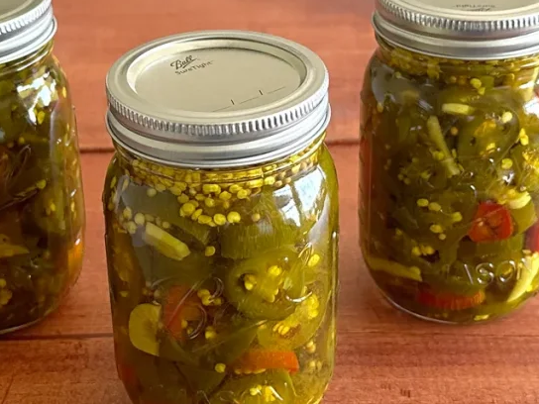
1. The silver metal lid seen at (216, 98) — real length? No need to be exact.
It's about 7 cm long.
2. how far away is the silver metal lid seen at (216, 98) from the camera in this shot
No need to be exact.
The silver metal lid seen at (216, 98) sits about 52 cm away.
